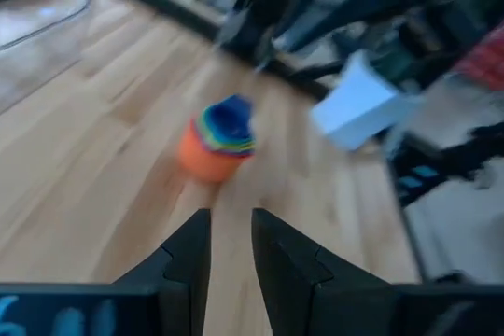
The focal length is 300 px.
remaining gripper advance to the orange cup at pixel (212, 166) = 23.7 centimetres
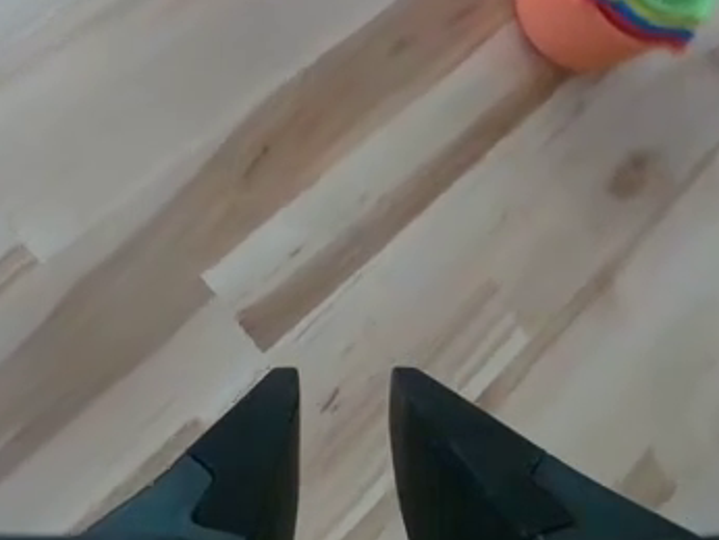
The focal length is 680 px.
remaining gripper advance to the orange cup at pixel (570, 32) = 25.0 centimetres
